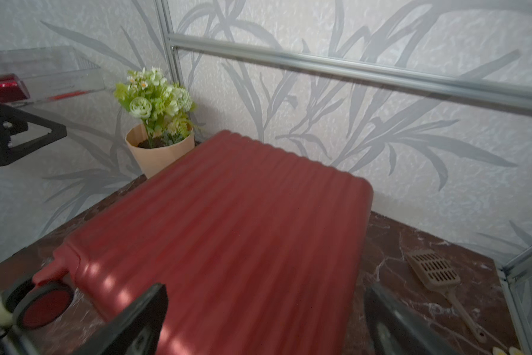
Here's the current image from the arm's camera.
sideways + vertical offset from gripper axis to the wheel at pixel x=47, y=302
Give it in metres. left 0.281m, down 0.162m
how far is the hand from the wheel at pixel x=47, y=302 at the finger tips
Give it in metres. 0.339m
